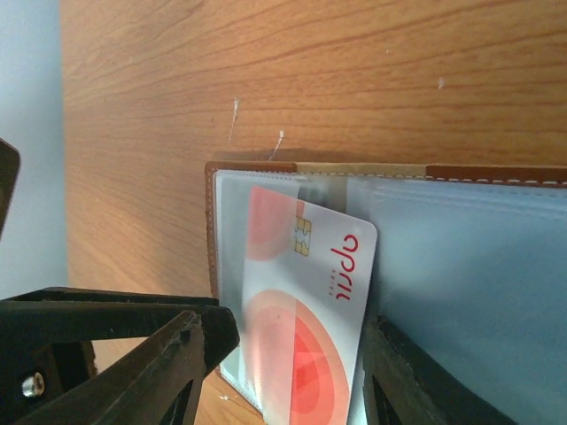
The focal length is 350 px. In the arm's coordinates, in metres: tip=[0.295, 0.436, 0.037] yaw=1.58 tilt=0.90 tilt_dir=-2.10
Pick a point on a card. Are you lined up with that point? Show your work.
Card: at (310, 252)
Going straight down, the gripper lands at: (318, 317)
Error right in the picture: about -0.003 m
Error up in the picture: about 0.019 m
Picture right, in the arm's axes = (cos(yaw), sin(yaw)) = (cos(1.58), sin(1.58)) = (-0.009, 1.000)
Picture up, in the arm's axes = (-sin(yaw), cos(yaw)) = (-1.000, -0.009)
Move = error right * picture right + error up * picture up = -0.003 * (-0.009, 1.000) + 0.019 * (-1.000, -0.009) = (-0.019, -0.003) m
Target = tip + move = (0.295, 0.436) + (-0.019, -0.003) = (0.276, 0.433) m
Length of the move = sqrt((-0.019)^2 + (-0.003)^2) = 0.019 m
Lined up (within 0.02 m)? 0.019 < 0.02, so yes
